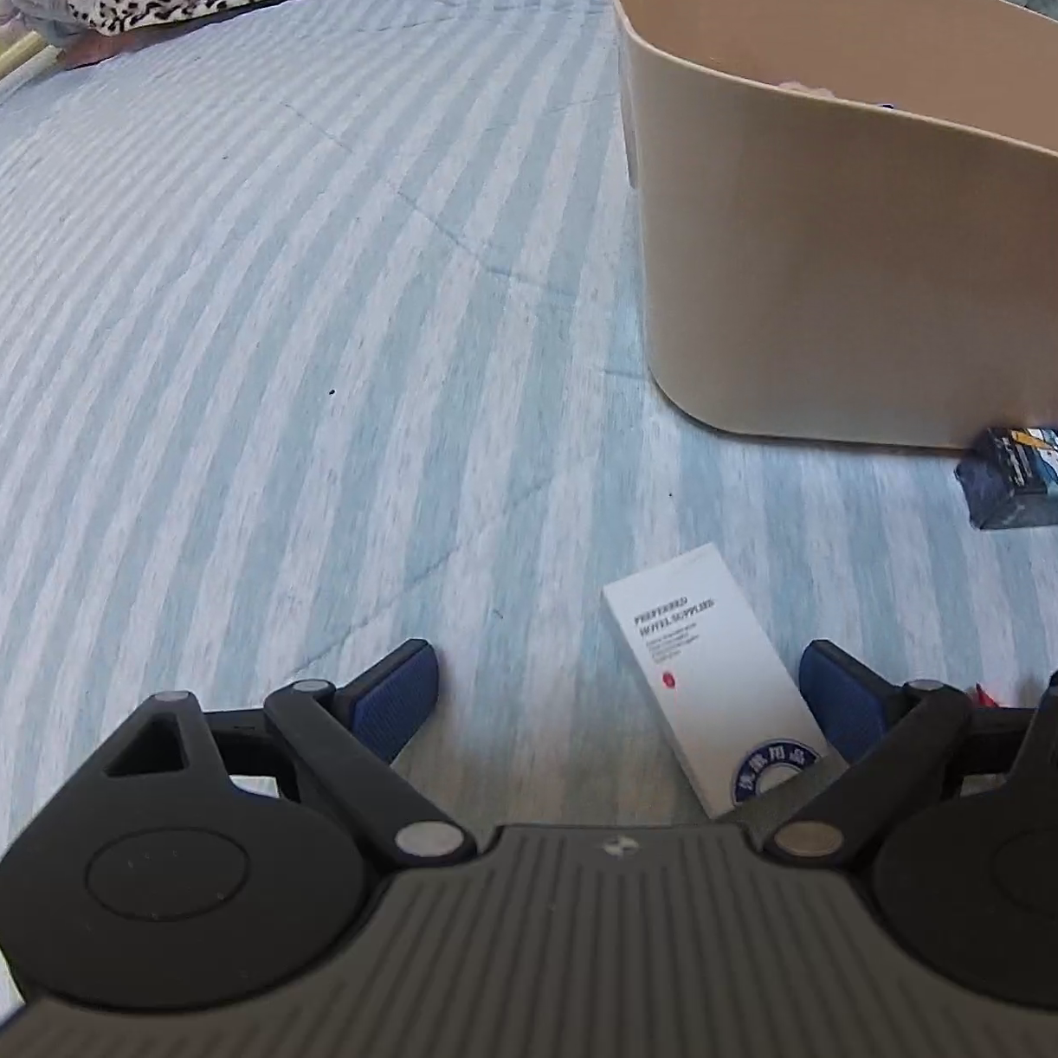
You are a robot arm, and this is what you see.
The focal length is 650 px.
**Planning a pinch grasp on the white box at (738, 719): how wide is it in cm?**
3.0 cm

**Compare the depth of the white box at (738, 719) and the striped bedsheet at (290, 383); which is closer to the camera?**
The white box

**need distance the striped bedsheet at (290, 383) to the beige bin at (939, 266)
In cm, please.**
19.0 cm

